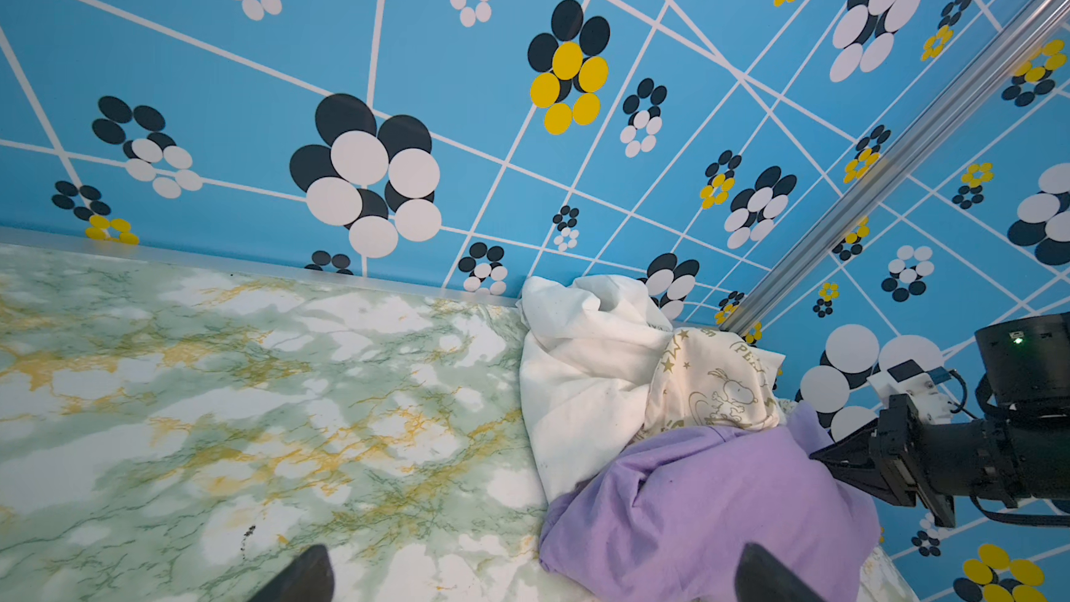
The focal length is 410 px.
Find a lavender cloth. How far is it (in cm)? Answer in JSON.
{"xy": [648, 537], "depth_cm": 33.2}
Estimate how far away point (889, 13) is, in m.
0.49
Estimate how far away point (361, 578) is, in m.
0.30
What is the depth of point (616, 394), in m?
0.44
